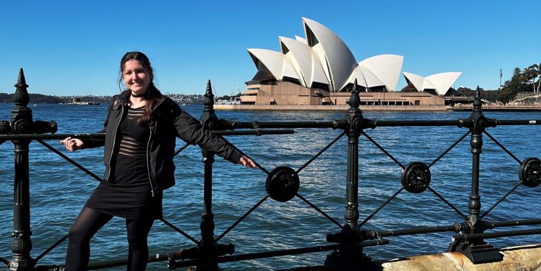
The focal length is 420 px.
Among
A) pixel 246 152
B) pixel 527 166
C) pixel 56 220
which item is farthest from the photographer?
pixel 246 152

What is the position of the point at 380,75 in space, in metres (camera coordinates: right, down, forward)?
(20.62, -11.36, 79.75)

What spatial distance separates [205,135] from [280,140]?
73.9 feet

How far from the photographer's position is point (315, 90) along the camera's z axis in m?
75.9

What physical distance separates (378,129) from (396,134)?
666 centimetres

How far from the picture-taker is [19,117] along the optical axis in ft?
7.11

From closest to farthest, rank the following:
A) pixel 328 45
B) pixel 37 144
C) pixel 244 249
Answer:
pixel 244 249 → pixel 37 144 → pixel 328 45

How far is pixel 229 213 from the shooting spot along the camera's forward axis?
8203 mm

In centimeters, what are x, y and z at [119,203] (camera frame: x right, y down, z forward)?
(-71, 32, 200)

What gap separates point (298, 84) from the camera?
77.2 meters

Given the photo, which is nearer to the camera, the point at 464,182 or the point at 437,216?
the point at 437,216

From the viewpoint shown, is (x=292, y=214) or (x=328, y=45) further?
(x=328, y=45)

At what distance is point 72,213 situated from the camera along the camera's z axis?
823 cm

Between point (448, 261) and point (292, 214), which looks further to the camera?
point (292, 214)

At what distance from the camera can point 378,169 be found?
13180 mm

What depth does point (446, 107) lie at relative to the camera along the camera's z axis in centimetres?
7550

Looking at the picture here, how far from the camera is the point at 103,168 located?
1413 centimetres

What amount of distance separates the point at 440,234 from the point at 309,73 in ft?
223

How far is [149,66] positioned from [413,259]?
2087 millimetres

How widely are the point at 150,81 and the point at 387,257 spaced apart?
15.2ft

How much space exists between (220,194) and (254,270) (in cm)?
434

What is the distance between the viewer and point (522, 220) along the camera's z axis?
10.4ft

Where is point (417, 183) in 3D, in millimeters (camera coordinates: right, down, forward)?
(1041, 339, 3000)
